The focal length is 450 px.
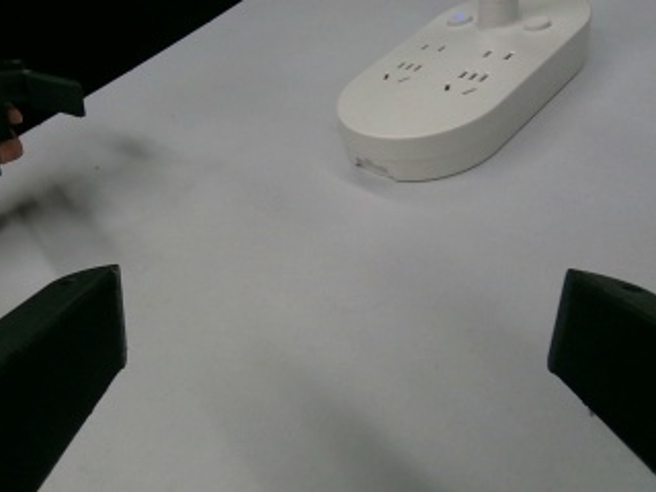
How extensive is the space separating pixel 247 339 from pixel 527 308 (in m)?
0.121

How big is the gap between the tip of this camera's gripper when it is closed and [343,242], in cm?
12.2

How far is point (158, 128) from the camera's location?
1.285ft

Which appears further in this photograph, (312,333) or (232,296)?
(232,296)

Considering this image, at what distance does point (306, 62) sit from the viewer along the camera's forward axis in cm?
40.0

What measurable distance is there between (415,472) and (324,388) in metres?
0.046

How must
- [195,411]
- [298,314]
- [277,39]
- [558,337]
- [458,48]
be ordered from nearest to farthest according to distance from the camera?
1. [558,337]
2. [195,411]
3. [298,314]
4. [458,48]
5. [277,39]

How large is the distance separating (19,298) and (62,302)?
0.255m

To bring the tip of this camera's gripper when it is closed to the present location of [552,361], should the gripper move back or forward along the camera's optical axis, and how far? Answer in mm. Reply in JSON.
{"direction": "back", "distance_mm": 18}

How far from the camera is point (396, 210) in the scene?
0.241 metres

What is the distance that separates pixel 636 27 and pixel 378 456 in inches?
12.31

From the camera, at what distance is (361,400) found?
0.571ft

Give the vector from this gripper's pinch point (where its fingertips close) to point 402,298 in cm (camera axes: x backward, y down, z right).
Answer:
(-8.9, 1.7, 3.4)

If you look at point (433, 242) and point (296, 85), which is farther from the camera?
point (296, 85)

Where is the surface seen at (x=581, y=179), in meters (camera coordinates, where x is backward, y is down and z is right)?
(-0.223, -0.032, 0.120)

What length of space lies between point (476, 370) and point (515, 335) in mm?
21

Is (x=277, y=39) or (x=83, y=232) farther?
(x=277, y=39)

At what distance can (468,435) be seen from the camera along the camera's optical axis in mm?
157

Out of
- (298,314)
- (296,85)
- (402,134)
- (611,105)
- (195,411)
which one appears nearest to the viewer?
(195,411)

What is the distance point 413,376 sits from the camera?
176 mm

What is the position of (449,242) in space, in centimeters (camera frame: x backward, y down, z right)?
(-21.6, -0.1, 5.7)

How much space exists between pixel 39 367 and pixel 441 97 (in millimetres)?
235

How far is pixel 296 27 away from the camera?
0.470 meters

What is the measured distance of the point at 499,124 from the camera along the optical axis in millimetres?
240

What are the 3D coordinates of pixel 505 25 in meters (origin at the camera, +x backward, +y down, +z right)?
(-0.281, -0.135, 0.108)

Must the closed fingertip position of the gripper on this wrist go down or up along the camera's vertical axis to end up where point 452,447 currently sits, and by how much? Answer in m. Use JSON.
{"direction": "down", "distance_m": 0.062}

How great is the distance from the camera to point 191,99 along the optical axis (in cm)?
41.5
